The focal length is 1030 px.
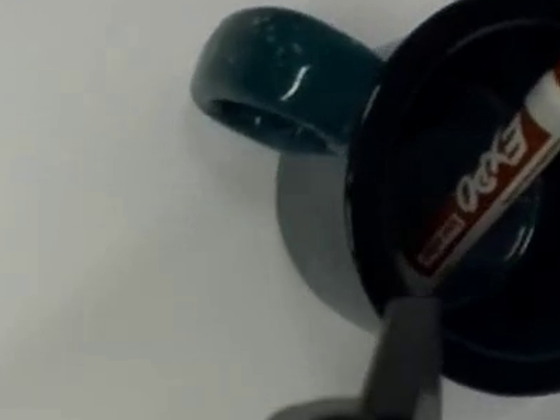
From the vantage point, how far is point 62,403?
1.033ft

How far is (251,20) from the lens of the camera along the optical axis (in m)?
0.259

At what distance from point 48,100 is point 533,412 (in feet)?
0.607

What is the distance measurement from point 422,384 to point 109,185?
0.201m

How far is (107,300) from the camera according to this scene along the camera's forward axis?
318 mm

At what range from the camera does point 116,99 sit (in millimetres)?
318

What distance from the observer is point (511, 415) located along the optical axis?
0.349 meters

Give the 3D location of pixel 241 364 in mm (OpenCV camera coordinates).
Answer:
(-11, 47, 327)

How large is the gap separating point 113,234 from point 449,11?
0.125 metres

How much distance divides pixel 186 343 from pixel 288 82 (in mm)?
104

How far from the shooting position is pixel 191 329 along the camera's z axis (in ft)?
1.059

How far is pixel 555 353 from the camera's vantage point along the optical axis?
0.839 ft

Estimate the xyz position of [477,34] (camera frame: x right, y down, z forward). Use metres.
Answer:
(0.047, -0.043, 0.248)

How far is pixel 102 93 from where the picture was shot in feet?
1.041

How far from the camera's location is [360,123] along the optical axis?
0.241 metres

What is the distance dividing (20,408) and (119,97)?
0.301ft

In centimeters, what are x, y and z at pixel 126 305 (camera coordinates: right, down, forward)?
(-4.3, 2.8, 31.9)
